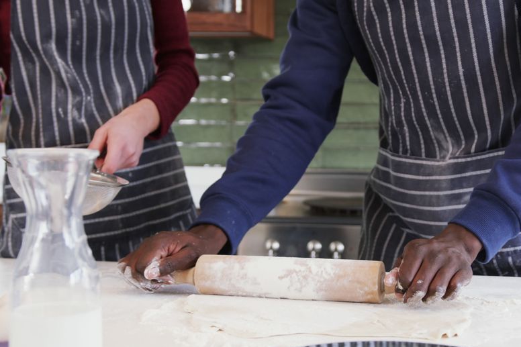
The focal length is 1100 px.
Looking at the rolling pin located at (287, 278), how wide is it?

0.05 meters

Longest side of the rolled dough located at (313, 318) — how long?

0.39 meters

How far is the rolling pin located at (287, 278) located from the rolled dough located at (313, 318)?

0.11 meters

